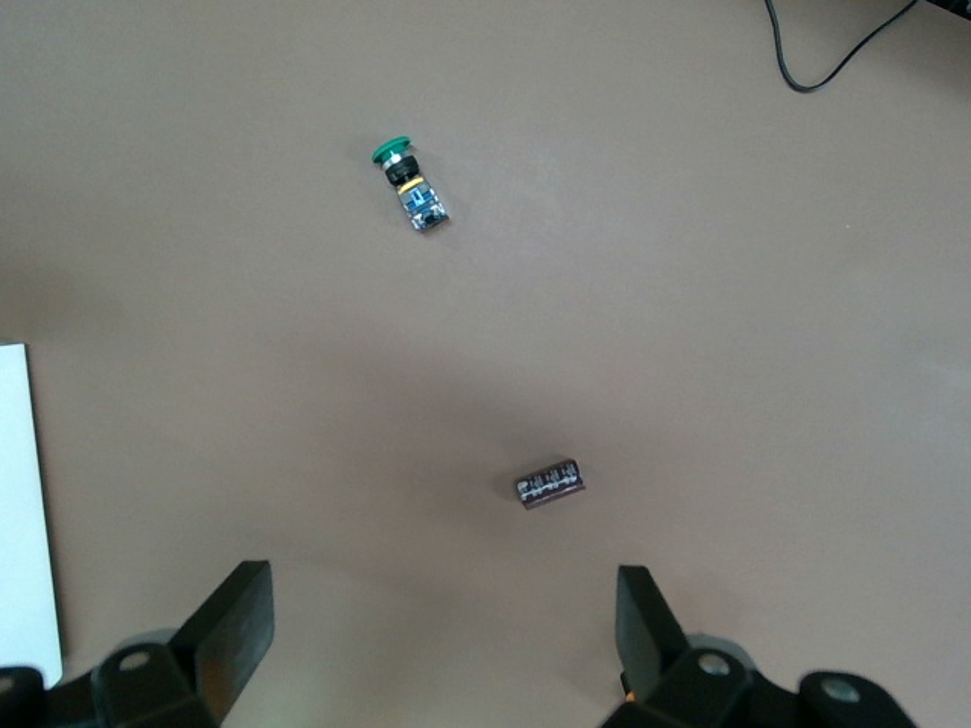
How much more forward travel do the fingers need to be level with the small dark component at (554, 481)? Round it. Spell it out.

Thirty-eight centimetres.

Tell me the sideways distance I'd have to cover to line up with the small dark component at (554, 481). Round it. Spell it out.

Right: eight centimetres.

